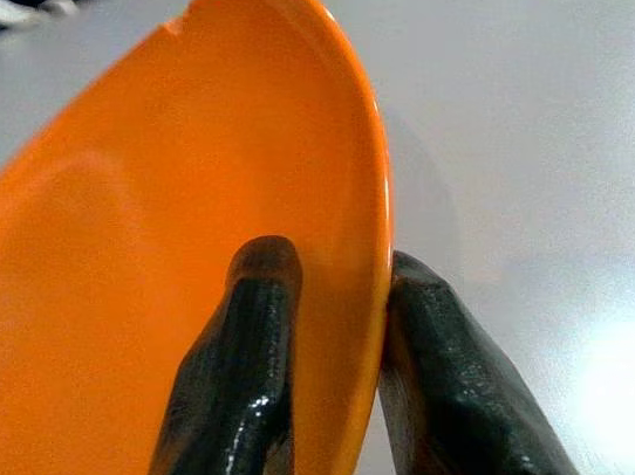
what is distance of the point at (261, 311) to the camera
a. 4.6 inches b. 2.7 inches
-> b
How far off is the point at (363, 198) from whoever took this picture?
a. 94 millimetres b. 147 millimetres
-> a
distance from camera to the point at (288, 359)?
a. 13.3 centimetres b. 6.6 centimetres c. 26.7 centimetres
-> b
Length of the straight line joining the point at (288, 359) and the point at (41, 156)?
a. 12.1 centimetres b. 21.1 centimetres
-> b
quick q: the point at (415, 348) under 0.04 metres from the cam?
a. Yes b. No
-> b
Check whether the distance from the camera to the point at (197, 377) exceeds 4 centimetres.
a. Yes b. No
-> a
